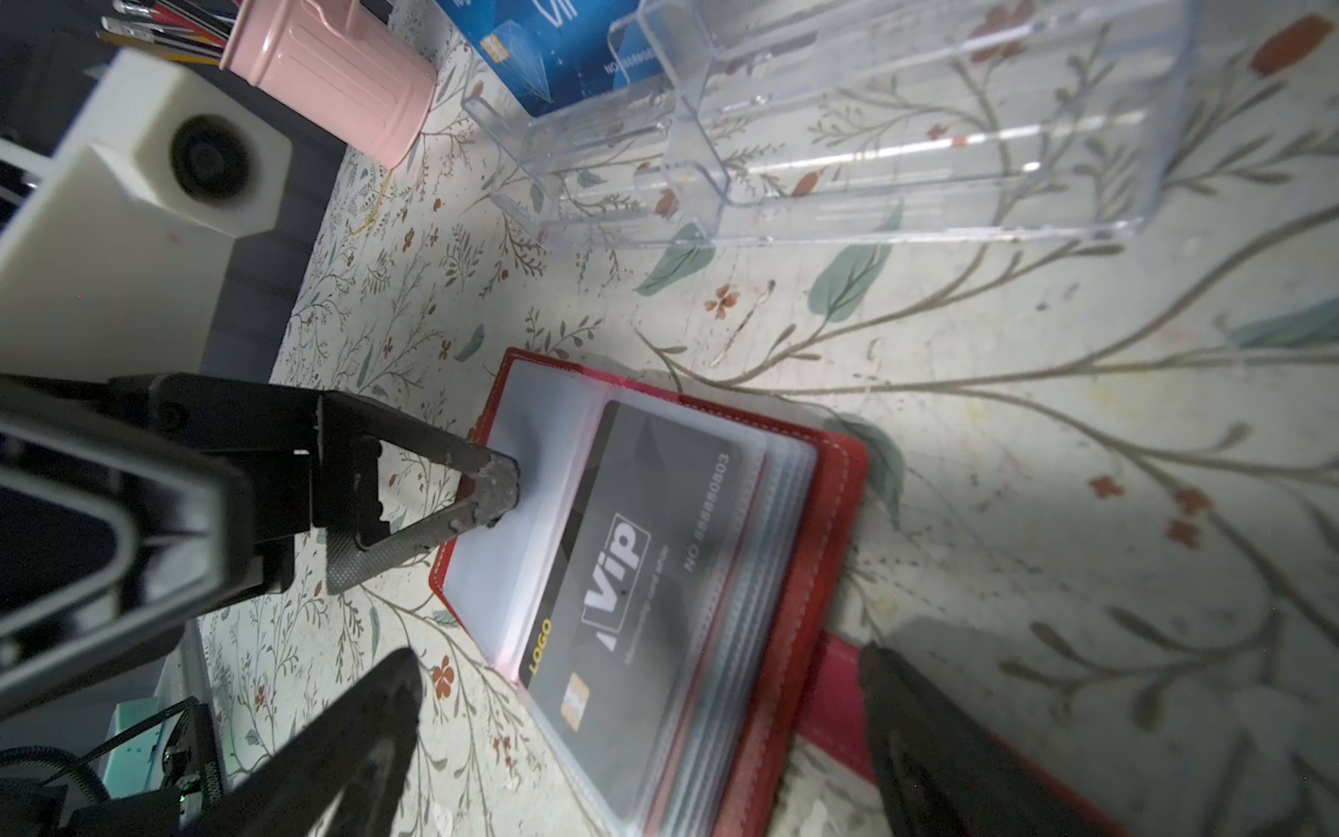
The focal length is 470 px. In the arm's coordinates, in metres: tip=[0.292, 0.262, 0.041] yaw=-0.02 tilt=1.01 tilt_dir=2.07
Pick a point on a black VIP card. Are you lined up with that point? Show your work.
Black VIP card: at (657, 501)
Where the gripper would land, going straight down: (689, 671)
Offset right in the image ≈ -0.009 m
Offset up in the image ≈ 0.037 m
Image right, in the arm's axes = (cos(yaw), sin(yaw)) = (cos(-0.02), sin(-0.02)) = (1.000, -0.020)
Image up, in the arm's axes = (-sin(yaw), cos(yaw)) = (0.020, 1.000)
Move = offset right × image right + offset up × image up = -0.009 × (1.000, -0.020) + 0.037 × (0.020, 1.000) = (-0.008, 0.037) m
Target = tip + move = (0.292, 0.262) + (-0.008, 0.037) = (0.284, 0.299) m
Distance to move = √((-0.008)² + 0.037²) = 0.038 m
Lined up (within 0.02 m)? 0.038 ≥ 0.02, so no
